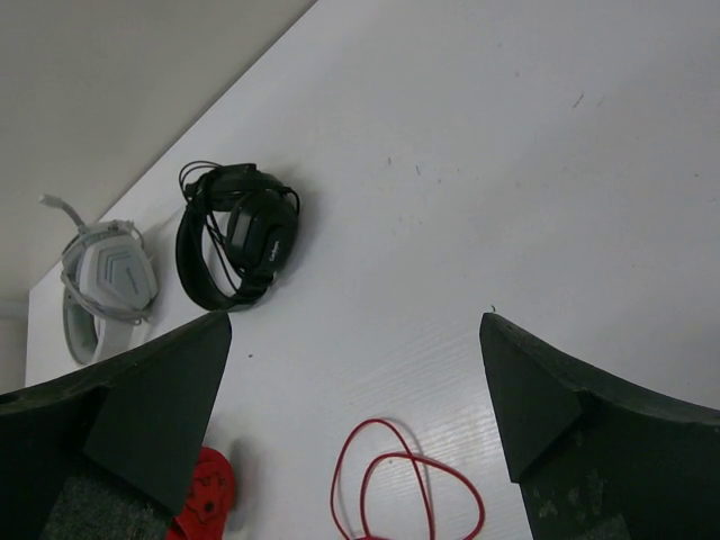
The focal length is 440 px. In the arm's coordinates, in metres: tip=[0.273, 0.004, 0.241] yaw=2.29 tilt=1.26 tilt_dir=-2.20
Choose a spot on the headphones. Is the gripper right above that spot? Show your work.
Headphones: pixel (255, 242)
Spot straight below the gripper: (539, 371)
Gap right in the image ≈ -0.245 m
Gap up in the image ≈ 0.135 m
Image right, in the arm's axes = (cos(yaw), sin(yaw)) = (cos(2.29), sin(2.29)) = (-0.659, 0.752)
Image up, in the arm's axes = (-sin(yaw), cos(yaw)) = (-0.752, -0.659)
Move = gap right × image right + gap up × image up = -0.245 × (-0.659, 0.752) + 0.135 × (-0.752, -0.659) = (0.060, -0.273) m
New position = tip + move = (0.273, 0.004) + (0.060, -0.273) = (0.333, -0.269) m
Length of the move = √(0.060² + (-0.273)²) = 0.280 m
Lined up (within 0.02 m)? 0.280 ≥ 0.02, so no
